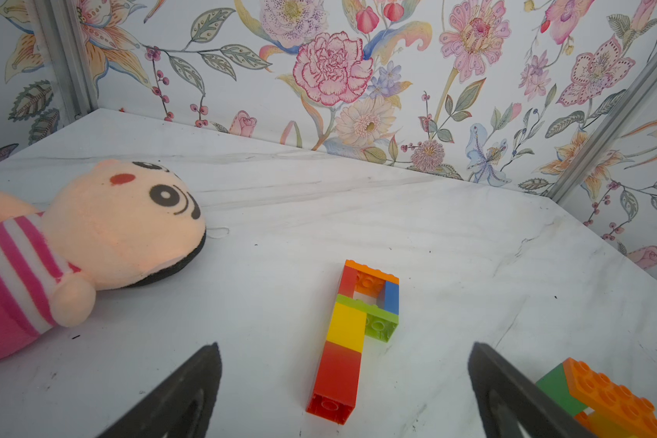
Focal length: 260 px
Turn this picture upside down. Is the pink plush doll located at (x=78, y=243) then on the right or left of the stem located at (x=338, y=384)?
Right
Suppose the image is mirrored top-to-bottom; is the stem located at (x=338, y=384) then positioned lower in it than the pink plush doll located at (x=78, y=243)?
No
If you rotated this photo by 180 degrees, would the stem located at (x=338, y=384) be the lower of the two, compared with the pink plush doll located at (x=78, y=243)?
No
With x growing to the right, is centre_x minus the pink plush doll located at (x=78, y=243)'s x greater than zero?
Yes
